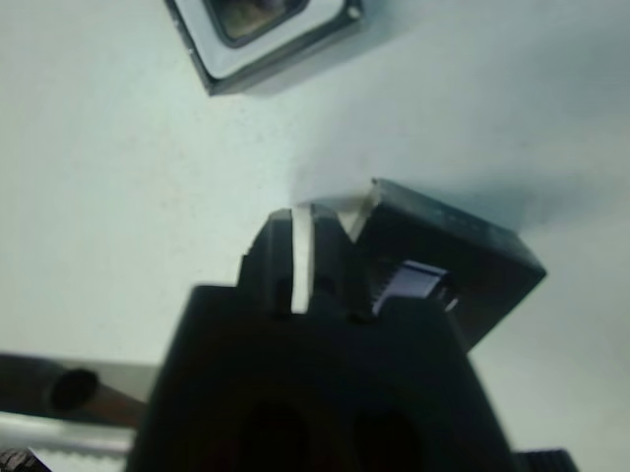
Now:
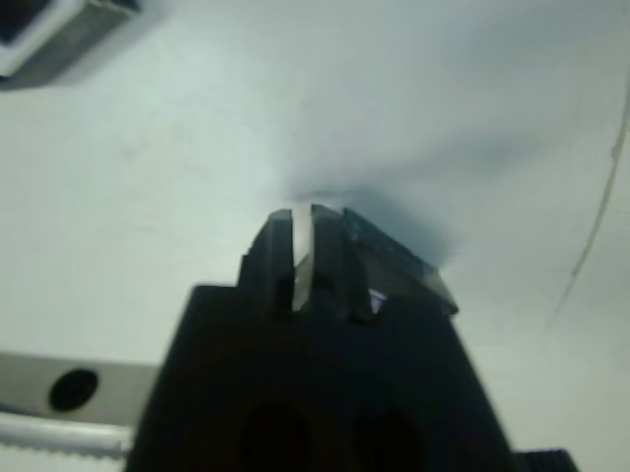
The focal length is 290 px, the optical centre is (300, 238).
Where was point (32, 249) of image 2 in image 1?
[151, 240]
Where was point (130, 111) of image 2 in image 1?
[302, 121]
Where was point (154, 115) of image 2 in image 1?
[326, 128]
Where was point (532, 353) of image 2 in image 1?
out of view
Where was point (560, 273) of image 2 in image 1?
out of view
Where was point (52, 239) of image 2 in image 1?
[175, 234]
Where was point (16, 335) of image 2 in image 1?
[105, 316]
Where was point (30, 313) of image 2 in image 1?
[127, 298]
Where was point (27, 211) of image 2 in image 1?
[157, 203]
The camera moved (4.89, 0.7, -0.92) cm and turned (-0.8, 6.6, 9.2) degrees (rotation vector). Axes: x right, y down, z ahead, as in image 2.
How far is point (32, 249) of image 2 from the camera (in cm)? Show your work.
Match in image 1: (151, 240)
Lens distortion: small
With the camera's turn undone = (151, 240) rotated by (0.8, -6.6, -9.2) degrees = (108, 264)
Parallax in x = 108 - 32 = 76 px
Pixels from centre = 108 - 300 = -192 px
Depth = (focal length * move right - pixels from centre * move ahead) / parallax = (290 * 4.89 - (-192) * (-0.92)) / 76 = (1418.1 - 176.64) / 76 = 1241.46 / 76 = 16.3 cm
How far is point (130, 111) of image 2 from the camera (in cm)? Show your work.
Match in image 1: (302, 121)
Lens distortion: small
With the camera's turn undone = (302, 121) rotated by (0.8, -6.6, -9.2) degrees = (249, 119)
Parallax in x = 249 - 130 = 119 px
Pixels from centre = 249 - 300 = -51 px
Depth = (focal length * move right - pixels from centre * move ahead) / parallax = (290 * 4.89 - (-51) * (-0.92)) / 119 = (1418.1 - 46.92) / 119 = 1371.18 / 119 = 11.5 cm
